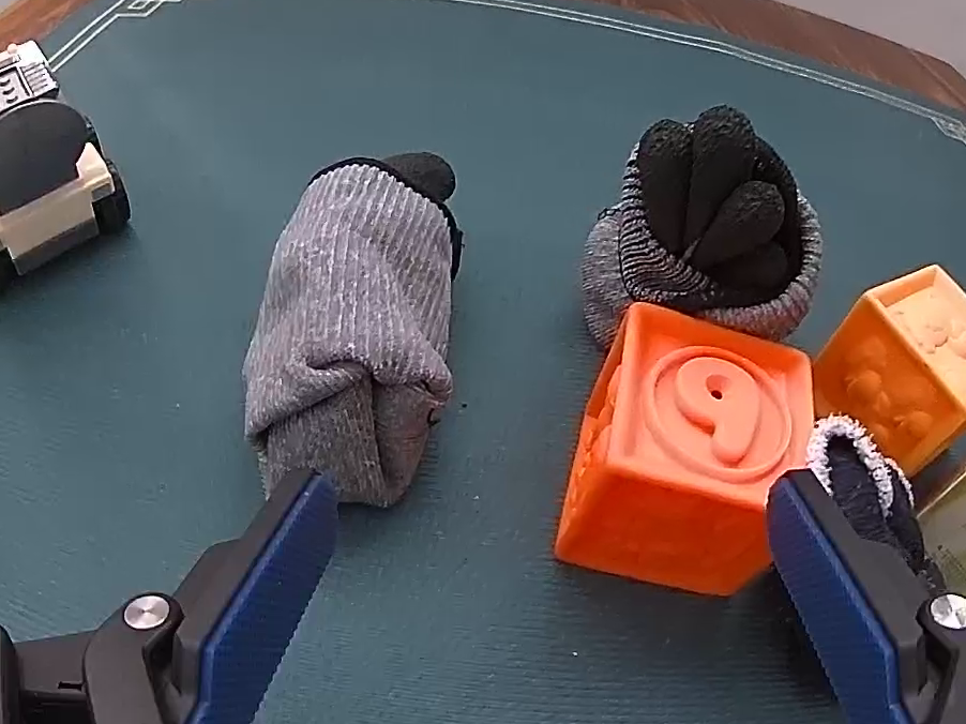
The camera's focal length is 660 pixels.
[request] Ranking the objects by how close they appear to the image's bottom edge, closest first, does the toy truck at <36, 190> rank above the red-orange cube at <697, 417>?
[reply] no
[request] If detections are sorted by top-left-origin y in descending order, which comes first, the red-orange cube at <697, 417> or the toy truck?
[reply] the red-orange cube
[request] Picture this frame reflected across its vertical center line. On which side of the grey sock at <346, 374>, right or left, does the red-orange cube at <697, 417> land?
[reply] left
[request] Would choosing the red-orange cube at <697, 417> be an error if the request was for whichever of the red-orange cube at <697, 417> and the toy truck is further right in the image?
[reply] no
[request] If I drag the toy truck straight toward the grey sock at <346, 374>, which way does it move in the image, right or left?
[reply] right
